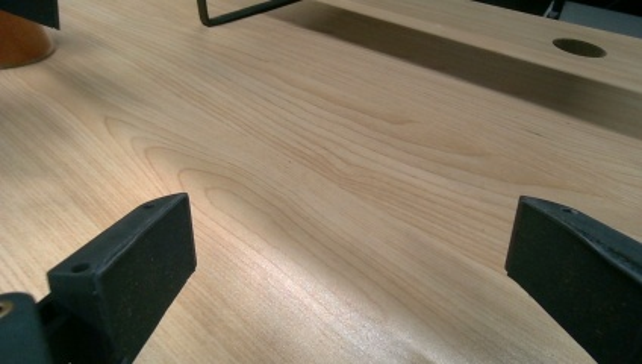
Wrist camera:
Question: What's the distance from my viewpoint to point (68, 172)?
Answer: Around 5.7 inches

Question: What's the camera depth reading for point (38, 182)?
Answer: Around 5.5 inches

Question: In this picture, how far from the camera is point (23, 28)?
Answer: Around 8.2 inches

Question: What distance separates point (309, 272) from the camera?
Answer: Around 4.6 inches

Question: How much farther off is point (609, 88) than point (206, 188)?
Answer: Around 3.8 inches

